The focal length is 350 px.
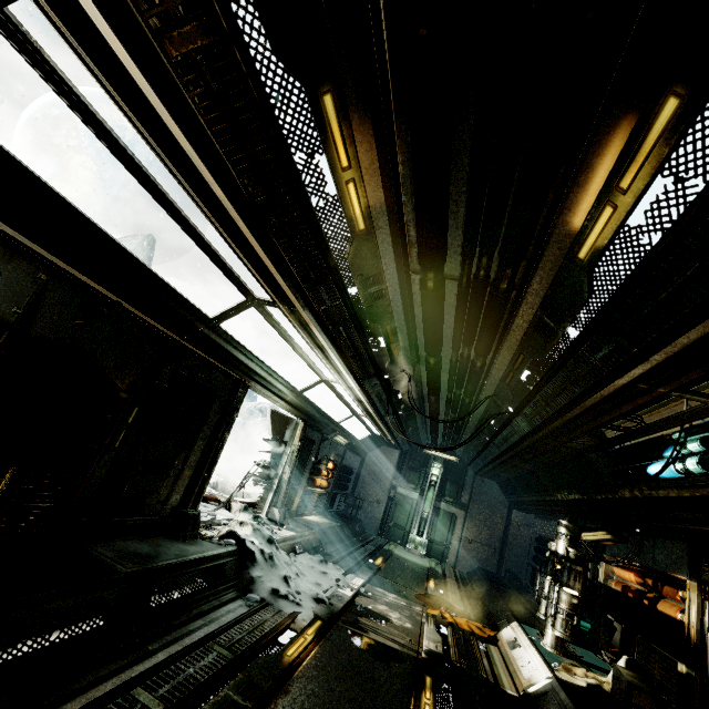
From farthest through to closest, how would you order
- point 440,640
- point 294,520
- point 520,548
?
point 520,548, point 294,520, point 440,640

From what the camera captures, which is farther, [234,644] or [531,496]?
[531,496]

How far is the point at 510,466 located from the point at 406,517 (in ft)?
23.9

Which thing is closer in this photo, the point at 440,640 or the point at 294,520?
the point at 440,640

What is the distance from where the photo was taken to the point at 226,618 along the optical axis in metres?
4.74

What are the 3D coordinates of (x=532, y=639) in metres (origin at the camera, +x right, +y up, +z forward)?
(3.59, -5.76, 7.15)

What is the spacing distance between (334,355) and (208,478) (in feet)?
10.1

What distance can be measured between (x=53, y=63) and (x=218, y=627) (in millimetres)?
5700

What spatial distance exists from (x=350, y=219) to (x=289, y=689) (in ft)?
16.3

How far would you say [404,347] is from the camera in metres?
6.59

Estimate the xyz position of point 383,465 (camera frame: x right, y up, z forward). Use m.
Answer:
(1.46, -5.53, 17.61)

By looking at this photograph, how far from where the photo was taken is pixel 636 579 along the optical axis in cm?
737

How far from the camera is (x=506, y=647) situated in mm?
7207

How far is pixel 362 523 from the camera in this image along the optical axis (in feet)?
54.7

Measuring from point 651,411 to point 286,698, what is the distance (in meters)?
6.40

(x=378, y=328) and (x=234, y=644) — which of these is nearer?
(x=234, y=644)

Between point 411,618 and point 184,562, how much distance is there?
4949mm

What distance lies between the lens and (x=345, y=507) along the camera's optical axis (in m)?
17.1

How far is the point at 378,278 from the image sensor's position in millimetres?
4566

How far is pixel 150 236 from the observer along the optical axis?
7506 cm

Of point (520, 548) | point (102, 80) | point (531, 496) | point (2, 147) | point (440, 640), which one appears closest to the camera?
point (102, 80)

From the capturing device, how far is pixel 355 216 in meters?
3.55

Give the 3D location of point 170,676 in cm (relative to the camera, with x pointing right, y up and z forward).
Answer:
(-176, -307, 338)
